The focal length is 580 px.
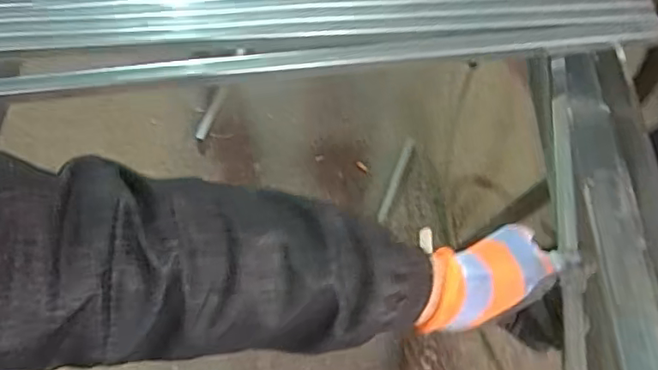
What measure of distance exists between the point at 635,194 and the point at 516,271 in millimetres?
219

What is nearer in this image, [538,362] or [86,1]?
[86,1]

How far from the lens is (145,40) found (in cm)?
59.7

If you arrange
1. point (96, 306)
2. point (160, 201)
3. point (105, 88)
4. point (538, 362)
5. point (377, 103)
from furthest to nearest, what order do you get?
point (377, 103) > point (538, 362) > point (105, 88) > point (160, 201) > point (96, 306)

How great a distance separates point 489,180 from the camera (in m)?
1.449

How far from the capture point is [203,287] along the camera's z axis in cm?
37.8

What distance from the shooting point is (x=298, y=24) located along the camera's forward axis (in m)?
0.615

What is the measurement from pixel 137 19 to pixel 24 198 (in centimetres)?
37.6

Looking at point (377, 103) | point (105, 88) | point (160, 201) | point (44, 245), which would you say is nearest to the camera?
point (44, 245)

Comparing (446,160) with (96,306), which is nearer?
(96,306)

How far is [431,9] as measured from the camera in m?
0.635

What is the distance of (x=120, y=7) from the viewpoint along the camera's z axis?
2.014 ft

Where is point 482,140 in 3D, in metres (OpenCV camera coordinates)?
(0.377, -0.112, 1.454)

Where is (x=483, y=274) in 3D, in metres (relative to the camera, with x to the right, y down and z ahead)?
(0.117, 0.068, 0.451)

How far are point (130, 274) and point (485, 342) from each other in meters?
1.107

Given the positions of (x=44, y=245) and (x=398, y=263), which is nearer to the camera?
(x=44, y=245)

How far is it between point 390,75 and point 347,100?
0.402 ft

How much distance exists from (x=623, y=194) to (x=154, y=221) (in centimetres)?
47.4

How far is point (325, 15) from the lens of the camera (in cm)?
62.2

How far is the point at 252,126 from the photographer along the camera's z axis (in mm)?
1503

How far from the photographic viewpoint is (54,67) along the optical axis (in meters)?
0.579

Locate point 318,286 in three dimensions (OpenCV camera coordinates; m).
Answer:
(-0.008, 0.070, 0.403)
